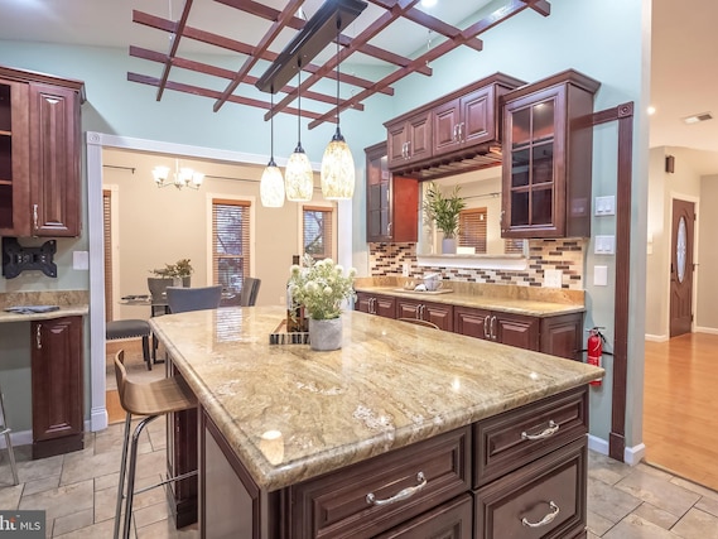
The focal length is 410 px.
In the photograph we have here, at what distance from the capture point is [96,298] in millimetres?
3117

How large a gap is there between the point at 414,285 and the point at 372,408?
3.19 meters

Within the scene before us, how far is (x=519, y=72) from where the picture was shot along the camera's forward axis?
3.25m

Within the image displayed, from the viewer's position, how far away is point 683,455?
2642 mm

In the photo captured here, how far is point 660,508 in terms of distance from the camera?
82.8 inches

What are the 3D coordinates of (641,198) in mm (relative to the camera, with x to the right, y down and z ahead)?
(1721, -430, 2510)

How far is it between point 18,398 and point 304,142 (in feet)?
10.1

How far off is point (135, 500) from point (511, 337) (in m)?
2.38

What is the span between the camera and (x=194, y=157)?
3621 millimetres

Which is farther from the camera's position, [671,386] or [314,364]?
[671,386]

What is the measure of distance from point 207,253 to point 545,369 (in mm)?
5935

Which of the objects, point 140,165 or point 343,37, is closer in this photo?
point 343,37

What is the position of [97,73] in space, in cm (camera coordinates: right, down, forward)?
(-194, -146, 310)

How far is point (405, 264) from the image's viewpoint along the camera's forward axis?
14.7 feet

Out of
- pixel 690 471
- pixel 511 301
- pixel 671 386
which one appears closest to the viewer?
pixel 690 471

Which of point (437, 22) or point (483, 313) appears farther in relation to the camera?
point (483, 313)

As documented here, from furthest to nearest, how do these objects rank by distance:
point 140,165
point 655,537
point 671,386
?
point 140,165 > point 671,386 > point 655,537

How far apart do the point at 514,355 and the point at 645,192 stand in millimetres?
1741

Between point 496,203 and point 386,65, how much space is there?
7.32 feet

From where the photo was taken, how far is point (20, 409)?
2.87m

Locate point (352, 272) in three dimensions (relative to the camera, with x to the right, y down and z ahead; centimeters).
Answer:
(-2, 1, 161)

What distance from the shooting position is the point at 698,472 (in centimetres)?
243

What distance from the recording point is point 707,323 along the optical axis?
660 centimetres
